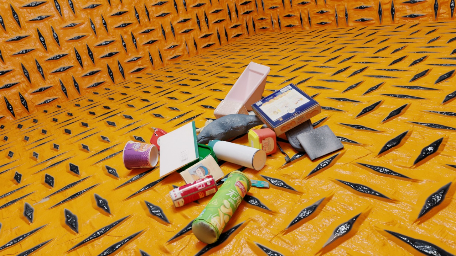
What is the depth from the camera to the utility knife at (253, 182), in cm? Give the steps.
Opposite edges: (221, 179), (269, 185)
True size parallel to the image plane ~ 14.1 cm
Size in pixels = sqrt((269 - 221)**2 + (185 - 179)**2) = 48 px
Focal length ~ 330 px
Depth = focal length * true size / size in pixels = 330 * 14.1 / 48 = 96.9 cm
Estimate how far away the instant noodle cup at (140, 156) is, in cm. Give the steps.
Opposite edges: (122, 155), (158, 155)
True size parallel to the image plane ~ 13.3 cm
Size in pixels = 158 - 122 = 36 px
Depth = focal length * true size / size in pixels = 330 * 13.3 / 36 = 121.9 cm
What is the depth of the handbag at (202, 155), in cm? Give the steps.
Opposite edges: (176, 170), (217, 159)
True size parallel to the image plane ~ 14.2 cm
Size in pixels = sqrt((217 - 176)**2 + (170 - 159)**2) = 42 px
Depth = focal length * true size / size in pixels = 330 * 14.2 / 42 = 111.6 cm
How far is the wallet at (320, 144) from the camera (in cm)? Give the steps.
Opposite edges: (303, 148), (335, 135)
True size parallel to the image plane ~ 10.9 cm
Size in pixels = sqrt((335 - 303)**2 + (148 - 135)**2) = 35 px
Depth = focal length * true size / size in pixels = 330 * 10.9 / 35 = 102.8 cm
